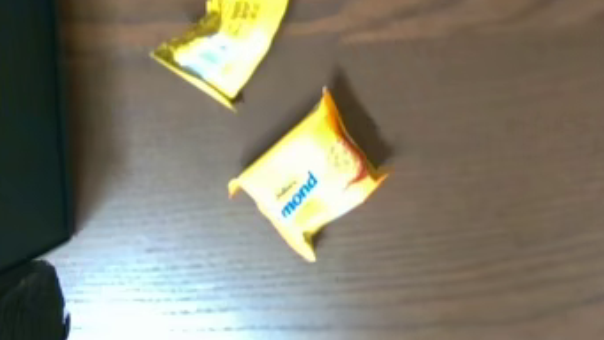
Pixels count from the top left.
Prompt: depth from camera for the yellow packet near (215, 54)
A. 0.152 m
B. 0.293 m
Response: B.

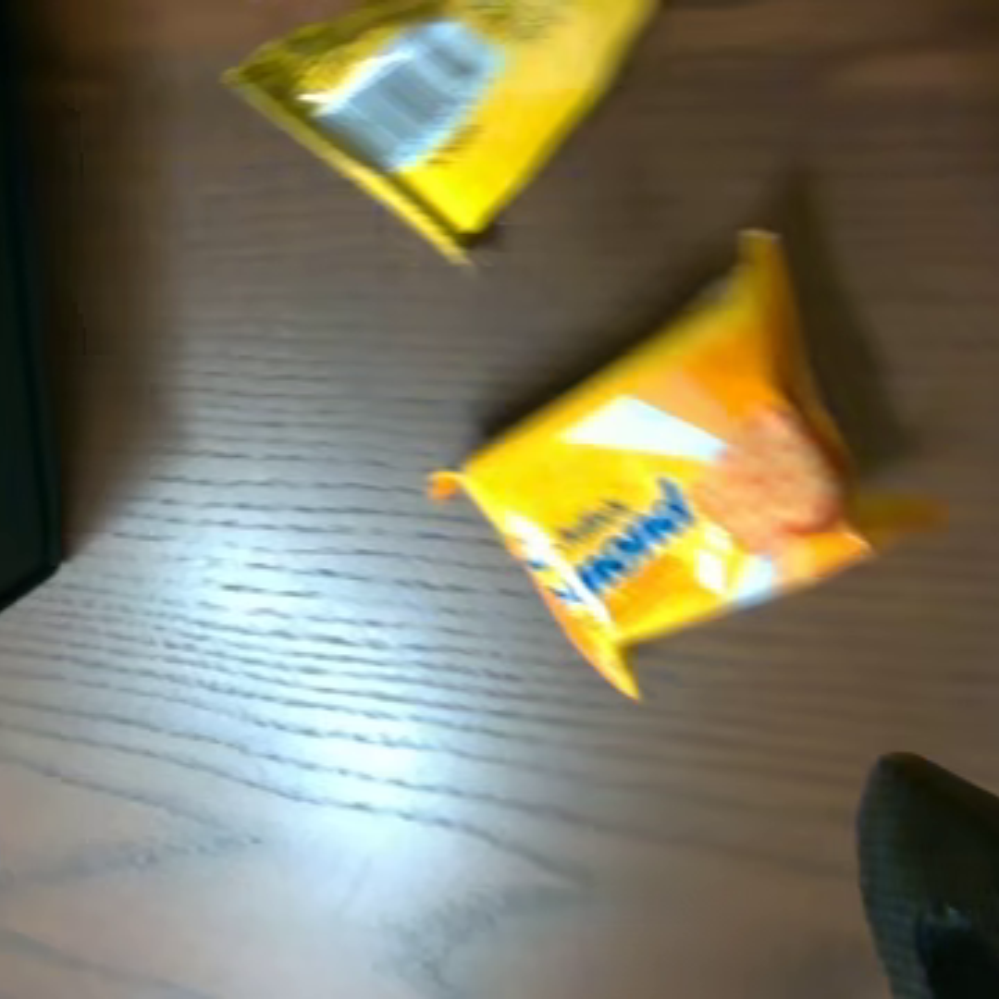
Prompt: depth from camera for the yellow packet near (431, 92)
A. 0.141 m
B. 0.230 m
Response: A.

